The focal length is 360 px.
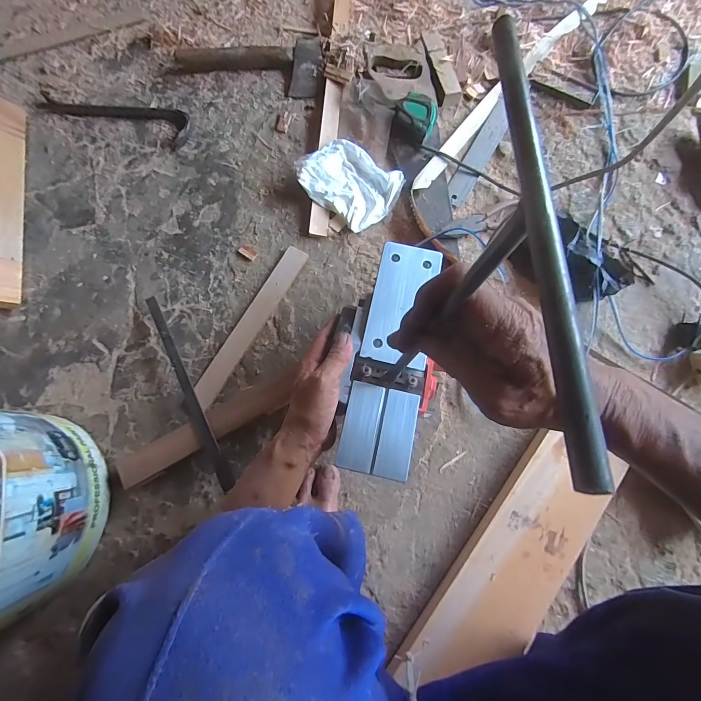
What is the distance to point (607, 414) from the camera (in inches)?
8.19

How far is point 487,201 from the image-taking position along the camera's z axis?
2.068 feet

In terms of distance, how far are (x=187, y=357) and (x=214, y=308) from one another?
0.289ft

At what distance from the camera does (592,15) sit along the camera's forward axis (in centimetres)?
68.0

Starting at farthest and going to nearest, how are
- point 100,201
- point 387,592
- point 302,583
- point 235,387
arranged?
point 100,201 → point 235,387 → point 387,592 → point 302,583

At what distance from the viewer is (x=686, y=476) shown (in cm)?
19.6

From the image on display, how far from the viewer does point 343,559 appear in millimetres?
332

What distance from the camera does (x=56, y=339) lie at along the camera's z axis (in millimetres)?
589

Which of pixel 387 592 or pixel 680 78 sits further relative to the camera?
pixel 680 78

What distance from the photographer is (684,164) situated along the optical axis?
24.58 inches

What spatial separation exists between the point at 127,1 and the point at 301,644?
110.0cm

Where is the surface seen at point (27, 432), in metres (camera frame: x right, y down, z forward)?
(-0.395, 0.098, 0.453)

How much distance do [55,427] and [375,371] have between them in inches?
17.60

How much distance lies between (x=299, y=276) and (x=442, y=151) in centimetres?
34.3

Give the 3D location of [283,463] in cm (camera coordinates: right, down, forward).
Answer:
(-6.6, 10.9, 36.1)

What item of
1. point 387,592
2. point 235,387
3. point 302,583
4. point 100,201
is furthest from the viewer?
point 100,201

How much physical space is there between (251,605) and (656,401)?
237 mm

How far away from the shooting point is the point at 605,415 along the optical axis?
0.684ft

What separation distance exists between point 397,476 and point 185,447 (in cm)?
31.6

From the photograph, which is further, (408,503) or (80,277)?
(80,277)

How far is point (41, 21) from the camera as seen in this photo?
71.7 centimetres

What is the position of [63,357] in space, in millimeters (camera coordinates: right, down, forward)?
(-456, 9, 582)

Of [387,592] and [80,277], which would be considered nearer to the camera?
[387,592]
